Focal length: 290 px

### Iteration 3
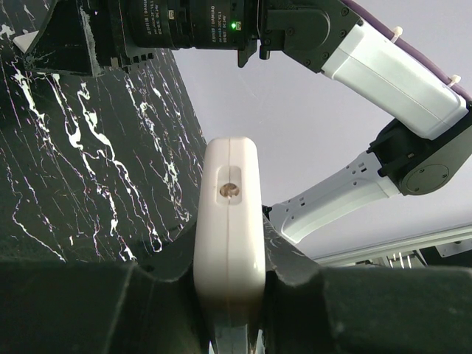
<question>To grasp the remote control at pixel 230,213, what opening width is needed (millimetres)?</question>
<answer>16 mm.</answer>

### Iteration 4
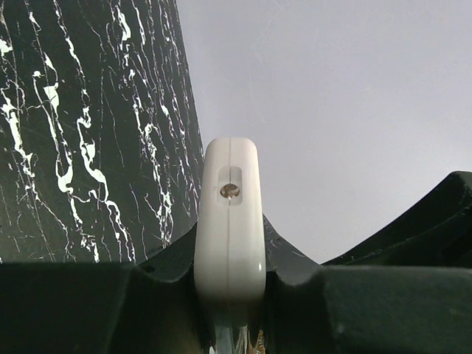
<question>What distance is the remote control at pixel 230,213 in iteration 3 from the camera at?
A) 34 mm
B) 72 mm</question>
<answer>B</answer>
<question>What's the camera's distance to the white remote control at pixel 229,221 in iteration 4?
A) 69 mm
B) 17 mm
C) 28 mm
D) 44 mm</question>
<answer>A</answer>
